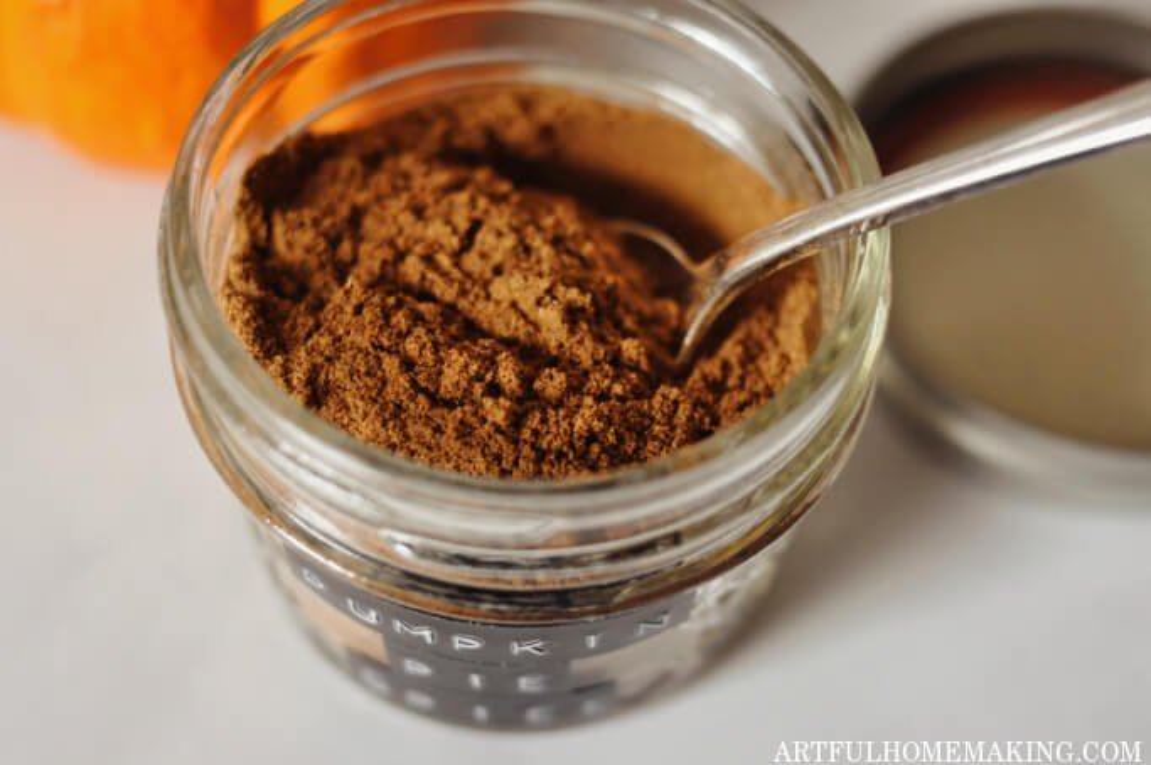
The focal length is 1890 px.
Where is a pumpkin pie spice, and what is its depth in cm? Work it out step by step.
Location: (504, 283)
Opposite edges: (231, 258), (818, 314)
Size in pixels = sqrt((818 - 231)**2 + (314 - 258)**2) = 590 px
Actual size ~ 5.5 cm
Depth = focal length * actual size / size in pixels = 1890 * 5.5 / 590 = 17.6 cm
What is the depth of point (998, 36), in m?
0.231
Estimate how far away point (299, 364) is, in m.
0.167
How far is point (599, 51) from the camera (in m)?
0.201
